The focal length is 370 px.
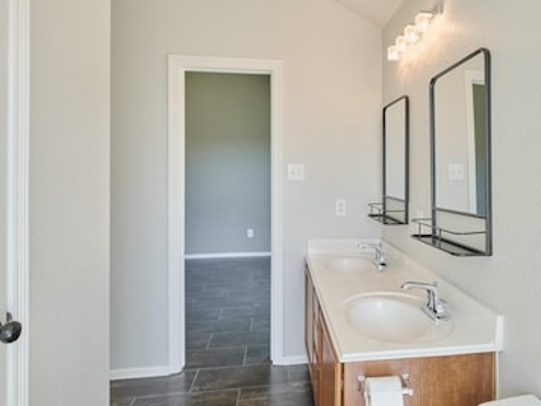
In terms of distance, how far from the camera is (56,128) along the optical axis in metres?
1.40

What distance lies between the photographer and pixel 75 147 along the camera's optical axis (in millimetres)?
1513

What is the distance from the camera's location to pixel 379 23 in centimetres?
245

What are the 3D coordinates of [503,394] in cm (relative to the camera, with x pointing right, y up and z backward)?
(78, -64, -116)

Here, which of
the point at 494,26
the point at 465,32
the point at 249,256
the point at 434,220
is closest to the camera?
the point at 494,26

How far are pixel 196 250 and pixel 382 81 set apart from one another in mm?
4342

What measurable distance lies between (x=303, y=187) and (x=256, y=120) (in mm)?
3515

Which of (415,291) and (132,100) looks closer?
(415,291)

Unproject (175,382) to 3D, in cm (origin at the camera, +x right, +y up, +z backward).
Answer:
(-56, -113, -267)

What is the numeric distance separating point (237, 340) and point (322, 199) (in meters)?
1.39

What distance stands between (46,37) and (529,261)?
1.68 meters

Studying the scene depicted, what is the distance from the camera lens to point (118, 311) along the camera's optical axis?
2.75 meters

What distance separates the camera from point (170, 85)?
8.54ft

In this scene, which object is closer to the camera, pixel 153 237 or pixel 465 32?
pixel 465 32

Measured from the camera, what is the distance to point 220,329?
3.43 m

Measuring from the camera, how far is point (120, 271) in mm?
2718

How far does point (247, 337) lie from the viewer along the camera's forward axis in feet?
10.6

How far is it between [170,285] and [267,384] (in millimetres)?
905

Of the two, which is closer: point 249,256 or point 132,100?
point 132,100

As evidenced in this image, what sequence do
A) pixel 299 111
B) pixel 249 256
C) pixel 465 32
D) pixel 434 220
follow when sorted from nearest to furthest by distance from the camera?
pixel 465 32, pixel 434 220, pixel 299 111, pixel 249 256

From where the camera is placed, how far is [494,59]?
113 centimetres

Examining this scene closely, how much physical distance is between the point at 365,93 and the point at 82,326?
2089mm

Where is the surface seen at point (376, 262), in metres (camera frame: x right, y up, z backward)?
(0.70, -0.37, -2.31)
